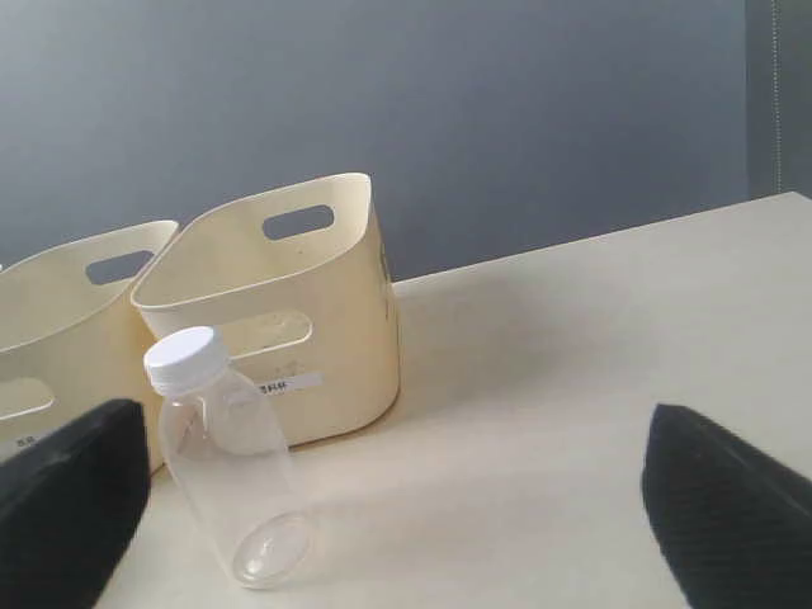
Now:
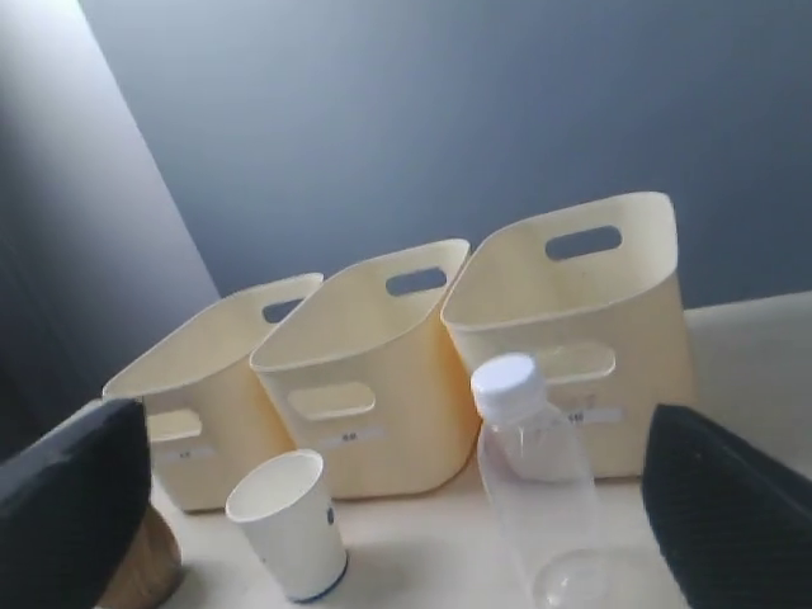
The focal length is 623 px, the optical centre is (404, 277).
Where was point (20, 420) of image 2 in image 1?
out of view
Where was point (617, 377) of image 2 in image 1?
[314, 342]
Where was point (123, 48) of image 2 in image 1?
out of view
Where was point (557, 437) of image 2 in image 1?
[243, 404]
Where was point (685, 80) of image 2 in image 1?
[393, 72]
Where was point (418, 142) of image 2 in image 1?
[130, 118]
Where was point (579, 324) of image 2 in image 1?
[273, 292]
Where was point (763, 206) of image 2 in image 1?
[462, 190]
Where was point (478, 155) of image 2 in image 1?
[200, 135]
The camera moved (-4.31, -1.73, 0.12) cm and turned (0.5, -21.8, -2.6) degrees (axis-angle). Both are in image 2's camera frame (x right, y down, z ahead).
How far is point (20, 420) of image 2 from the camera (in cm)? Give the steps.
In image 1: out of view, so can't triangulate
Depth by eye ~ 190.3 cm
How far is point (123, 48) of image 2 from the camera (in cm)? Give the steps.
In image 1: out of view, so can't triangulate
Depth by eye ~ 119.1 cm
